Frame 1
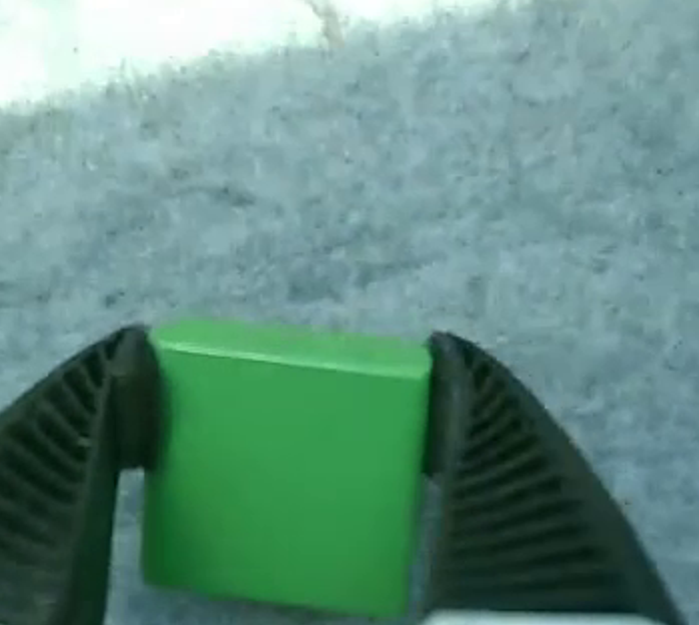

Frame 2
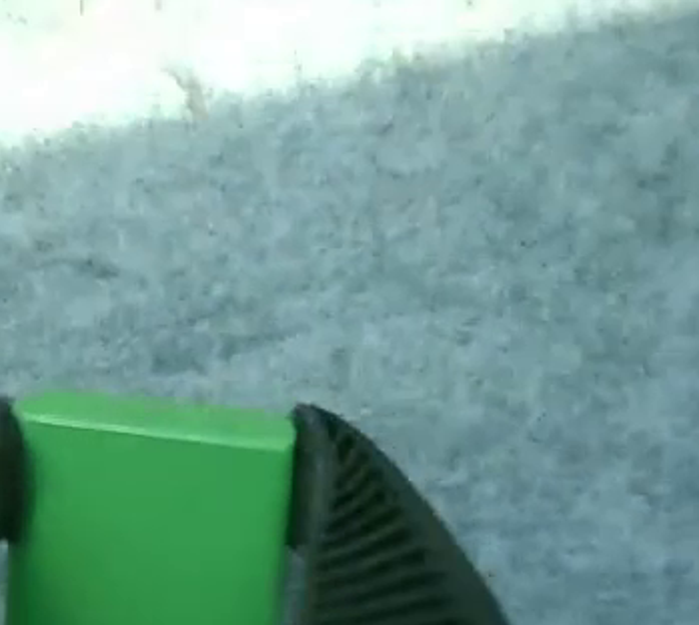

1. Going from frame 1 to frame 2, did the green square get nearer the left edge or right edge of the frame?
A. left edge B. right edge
A. left edge
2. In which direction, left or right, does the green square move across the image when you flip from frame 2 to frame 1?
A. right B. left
A. right
